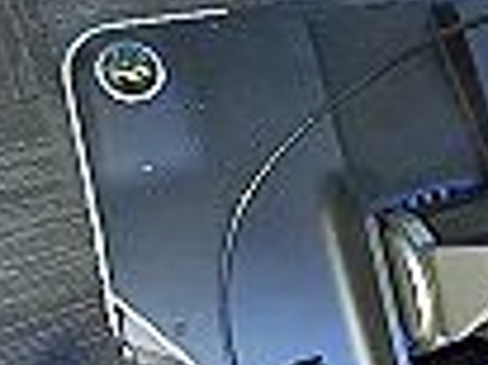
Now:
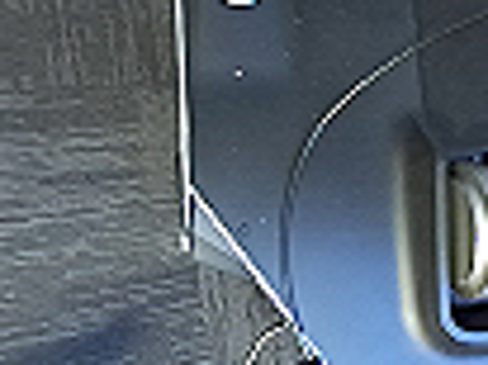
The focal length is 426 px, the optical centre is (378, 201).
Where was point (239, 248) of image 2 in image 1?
[178, 350]
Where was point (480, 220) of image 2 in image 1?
[416, 273]
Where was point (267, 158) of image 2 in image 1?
[192, 249]
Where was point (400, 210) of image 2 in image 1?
[340, 273]
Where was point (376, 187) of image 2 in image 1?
[312, 254]
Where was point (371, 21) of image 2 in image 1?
[278, 91]
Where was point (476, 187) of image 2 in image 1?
[406, 239]
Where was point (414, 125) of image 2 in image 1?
[338, 184]
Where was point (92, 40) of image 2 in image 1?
[4, 152]
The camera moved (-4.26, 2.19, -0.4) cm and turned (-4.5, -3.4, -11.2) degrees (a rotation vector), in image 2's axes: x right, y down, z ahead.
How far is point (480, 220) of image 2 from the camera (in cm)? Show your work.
Match in image 1: (416, 273)
Lens distortion: small
Corrected for the turn = (416, 273) rotated by (4.5, 3.4, 11.2) degrees = (430, 248)
Shift in x = 430 - 480 = -50 px
Pixels from centre = 430 - 378 = 52 px
Depth = (focal length * move right - pixels from centre * move ahead) / shift = (426 * (-4.26) - 52 * (-0.4)) / (-50) = (-1814.76 - (-20.8)) / (-50) = -1793.96 / (-50) = 35.9 cm
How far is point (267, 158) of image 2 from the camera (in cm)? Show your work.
Match in image 1: (192, 249)
Lens distortion: small
Corrected for the turn = (192, 249) rotated by (4.5, 3.4, 11.2) degrees = (219, 181)
Shift in x = 219 - 267 = -48 px
Pixels from centre = 219 - 378 = -159 px
Depth = (focal length * move right - pixels from centre * move ahead) / shift = (426 * (-4.26) - (-159) * (-0.4)) / (-48) = (-1814.76 - 63.6) / (-48) = -1878.36 / (-48) = 39.1 cm
